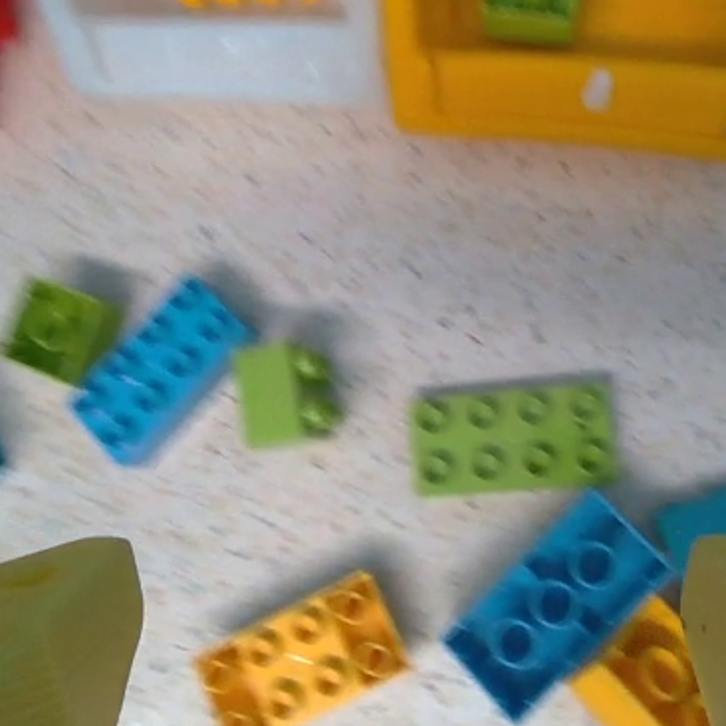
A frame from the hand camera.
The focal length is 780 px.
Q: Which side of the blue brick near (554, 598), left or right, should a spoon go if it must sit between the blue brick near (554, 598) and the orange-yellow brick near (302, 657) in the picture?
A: left
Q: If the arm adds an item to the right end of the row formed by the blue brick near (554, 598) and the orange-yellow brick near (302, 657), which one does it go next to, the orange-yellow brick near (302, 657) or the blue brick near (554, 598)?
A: the blue brick
